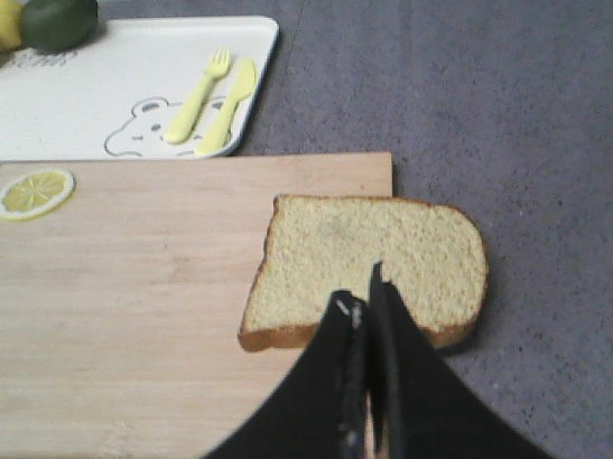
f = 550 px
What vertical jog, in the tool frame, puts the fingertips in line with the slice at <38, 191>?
0.091 m down
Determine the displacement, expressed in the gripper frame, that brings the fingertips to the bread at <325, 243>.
0.024 m to the left, 0.092 m down, 0.219 m forward
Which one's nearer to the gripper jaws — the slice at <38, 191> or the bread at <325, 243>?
the bread
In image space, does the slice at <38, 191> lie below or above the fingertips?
above
